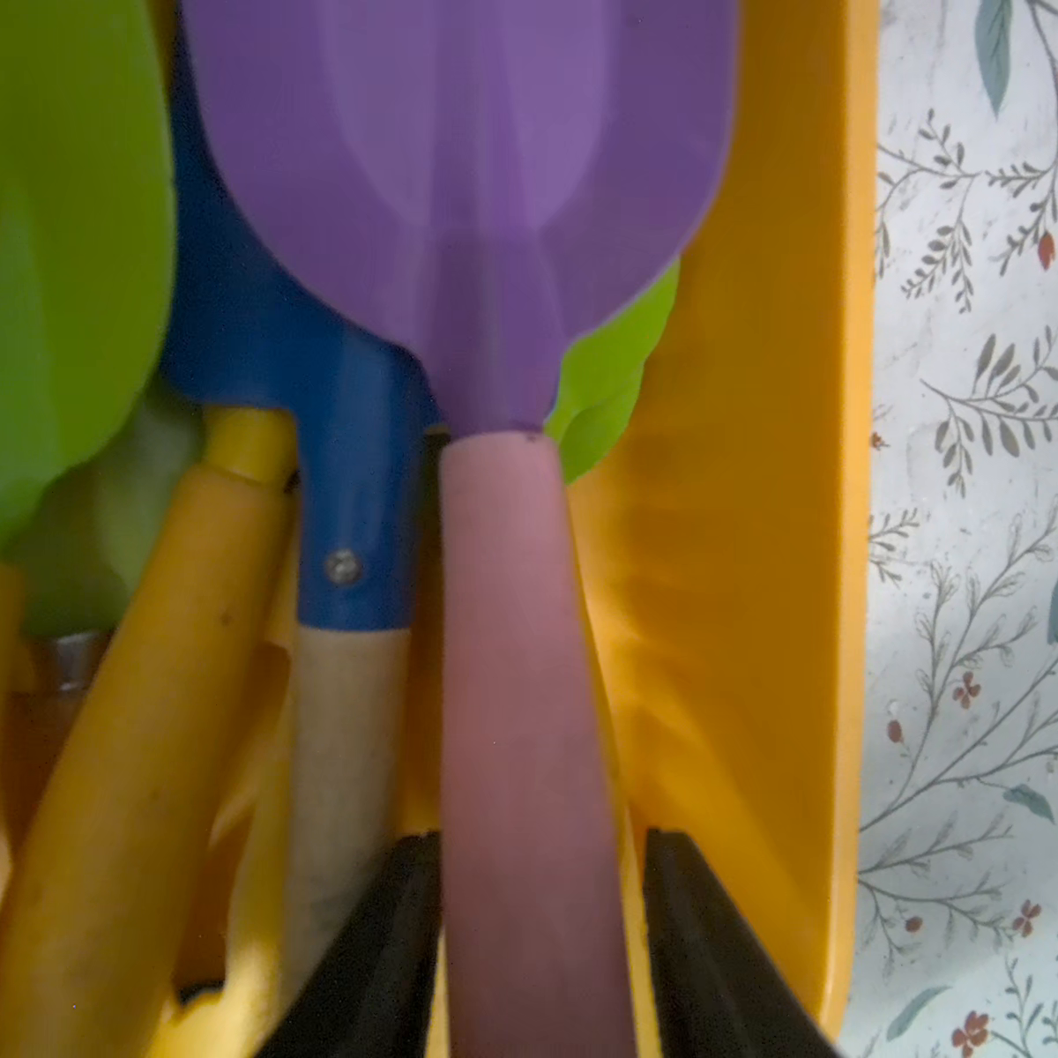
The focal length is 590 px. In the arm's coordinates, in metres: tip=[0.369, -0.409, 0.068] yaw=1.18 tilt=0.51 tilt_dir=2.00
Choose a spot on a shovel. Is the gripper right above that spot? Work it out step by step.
Shovel: at (467, 182)
Going straight down, the gripper lands at: (533, 862)
Offset right in the image ≈ -0.008 m
Offset up in the image ≈ 0.097 m
Image right, in the arm's axes = (cos(yaw), sin(yaw)) = (cos(1.18), sin(1.18)) = (0.381, 0.925)
Image up, in the arm's axes = (-sin(yaw), cos(yaw)) = (-0.925, 0.381)
Move = offset right × image right + offset up × image up = -0.008 × (0.381, 0.925) + 0.097 × (-0.925, 0.381) = (-0.093, 0.030) m
New position = tip + move = (0.369, -0.409) + (-0.093, 0.030) = (0.276, -0.379) m
Length of the move = √((-0.093)² + 0.030²) = 0.098 m
Lined up (within 0.02 m)? 0.098 ≥ 0.02, so no
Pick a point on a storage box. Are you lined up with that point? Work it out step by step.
Storage box: at (771, 548)
Going straight down, the gripper lands at: (533, 862)
Offset right in the image ≈ 0.042 m
Offset up in the image ≈ 0.045 m
Image right, in the arm's axes = (cos(yaw), sin(yaw)) = (cos(1.18), sin(1.18)) = (0.381, 0.925)
Image up, in the arm's axes = (-sin(yaw), cos(yaw)) = (-0.925, 0.381)
Move = offset right × image right + offset up × image up = 0.042 × (0.381, 0.925) + 0.045 × (-0.925, 0.381) = (-0.026, 0.056) m
New position = tip + move = (0.369, -0.409) + (-0.026, 0.056) = (0.343, -0.353) m
Length of the move = √((-0.026)² + 0.056²) = 0.062 m
Lined up (within 0.02 m)? 0.062 ≥ 0.02, so no
